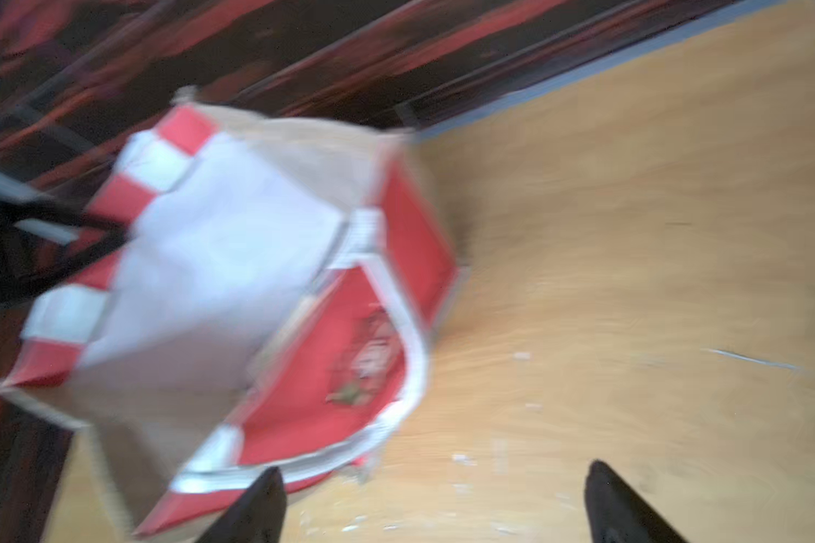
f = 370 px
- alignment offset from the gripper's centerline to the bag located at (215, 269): 18.8 centimetres to the left, 5.2 centimetres down
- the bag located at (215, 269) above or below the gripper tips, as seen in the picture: above
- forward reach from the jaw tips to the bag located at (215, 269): 23.2 centimetres
